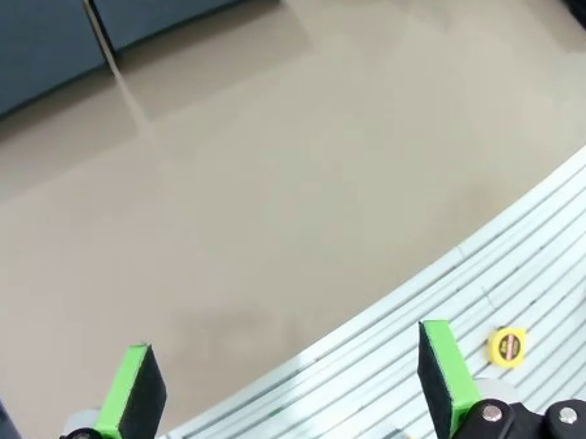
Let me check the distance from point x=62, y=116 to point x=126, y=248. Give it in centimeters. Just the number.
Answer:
17.4
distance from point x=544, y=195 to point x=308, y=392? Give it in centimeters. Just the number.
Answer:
48.7
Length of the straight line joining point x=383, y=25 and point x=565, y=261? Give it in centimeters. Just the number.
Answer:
47.5
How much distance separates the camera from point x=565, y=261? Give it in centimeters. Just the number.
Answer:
69.1
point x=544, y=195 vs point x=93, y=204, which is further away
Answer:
point x=544, y=195
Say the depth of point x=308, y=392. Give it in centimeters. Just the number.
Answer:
61.0
